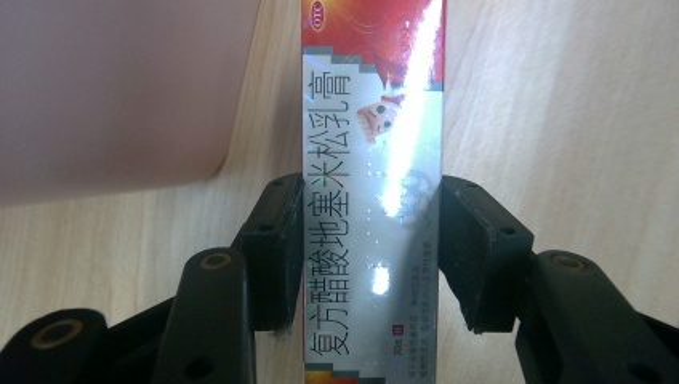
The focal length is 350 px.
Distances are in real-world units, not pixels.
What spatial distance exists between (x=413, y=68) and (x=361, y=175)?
28 millimetres

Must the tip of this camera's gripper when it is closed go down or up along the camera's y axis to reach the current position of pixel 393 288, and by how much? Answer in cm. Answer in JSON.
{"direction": "down", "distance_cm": 1.7}

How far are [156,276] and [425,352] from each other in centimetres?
13.4

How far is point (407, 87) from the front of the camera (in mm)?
83

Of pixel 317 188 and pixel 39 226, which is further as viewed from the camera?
pixel 39 226

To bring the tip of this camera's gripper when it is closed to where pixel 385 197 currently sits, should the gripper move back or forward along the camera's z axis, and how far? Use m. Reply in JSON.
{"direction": "back", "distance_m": 0.028}

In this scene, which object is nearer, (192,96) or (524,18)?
(192,96)

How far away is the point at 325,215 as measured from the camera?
0.283 feet

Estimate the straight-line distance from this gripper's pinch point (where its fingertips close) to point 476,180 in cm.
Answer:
6.5

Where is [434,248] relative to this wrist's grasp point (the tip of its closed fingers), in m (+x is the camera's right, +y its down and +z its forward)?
(0.014, 0.007, -0.026)

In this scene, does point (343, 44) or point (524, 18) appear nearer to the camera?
point (343, 44)

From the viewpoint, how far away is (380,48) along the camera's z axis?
8.2 centimetres

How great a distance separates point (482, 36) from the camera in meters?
0.148

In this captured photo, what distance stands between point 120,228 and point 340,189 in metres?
0.133

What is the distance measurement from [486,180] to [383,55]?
9.3 centimetres

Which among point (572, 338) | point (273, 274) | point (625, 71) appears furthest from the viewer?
point (625, 71)

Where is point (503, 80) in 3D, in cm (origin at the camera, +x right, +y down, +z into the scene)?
(7.1, -4.8, 14.9)

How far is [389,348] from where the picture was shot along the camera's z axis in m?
0.088

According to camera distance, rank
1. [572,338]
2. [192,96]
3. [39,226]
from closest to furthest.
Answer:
[572,338]
[192,96]
[39,226]

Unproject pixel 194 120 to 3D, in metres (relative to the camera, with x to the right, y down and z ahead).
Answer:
(-0.052, -0.026, 0.123)

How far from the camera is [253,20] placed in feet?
0.501

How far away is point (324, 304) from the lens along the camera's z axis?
0.088 m

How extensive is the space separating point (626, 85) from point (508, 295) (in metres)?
0.132

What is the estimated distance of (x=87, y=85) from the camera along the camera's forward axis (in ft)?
0.246

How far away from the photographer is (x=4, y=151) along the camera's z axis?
0.202 ft

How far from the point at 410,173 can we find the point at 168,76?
76mm

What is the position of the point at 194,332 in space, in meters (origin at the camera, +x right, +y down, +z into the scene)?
(-0.022, 0.021, 0.052)
